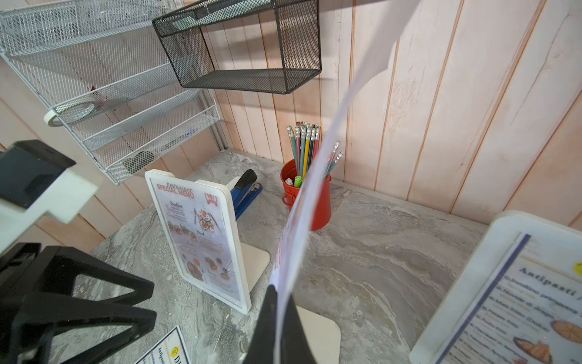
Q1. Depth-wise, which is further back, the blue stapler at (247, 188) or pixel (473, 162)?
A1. The blue stapler at (247, 188)

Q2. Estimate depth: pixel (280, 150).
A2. 64.0cm

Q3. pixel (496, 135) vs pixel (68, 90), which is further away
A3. Pixel (68, 90)

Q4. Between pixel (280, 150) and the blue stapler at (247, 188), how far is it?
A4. 18.6cm

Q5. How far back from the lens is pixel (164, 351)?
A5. 32.7cm

